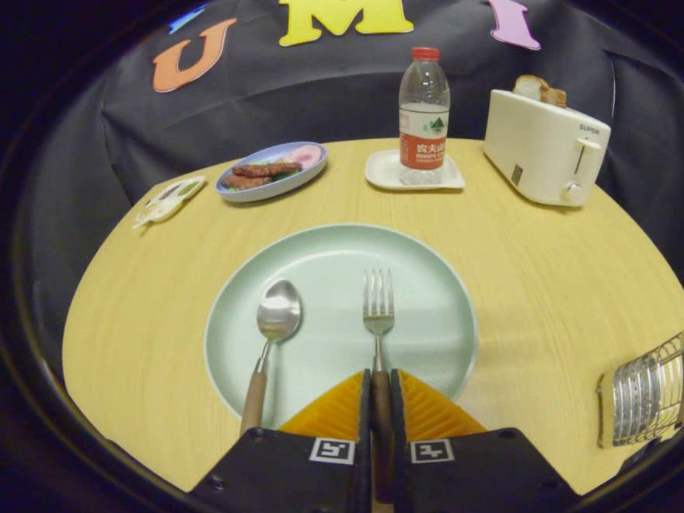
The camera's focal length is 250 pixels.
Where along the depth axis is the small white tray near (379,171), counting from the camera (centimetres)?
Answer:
Depth: 37.5 centimetres.
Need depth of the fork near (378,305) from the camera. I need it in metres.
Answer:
The fork near (378,305) sits about 0.196 metres away.
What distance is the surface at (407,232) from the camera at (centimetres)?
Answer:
Close to 26.8 centimetres.
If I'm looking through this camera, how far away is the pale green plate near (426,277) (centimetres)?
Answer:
20.0 centimetres or so.
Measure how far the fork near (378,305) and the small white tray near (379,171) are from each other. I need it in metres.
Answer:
Around 0.270 metres.
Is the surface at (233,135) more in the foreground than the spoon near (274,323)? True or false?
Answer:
False.
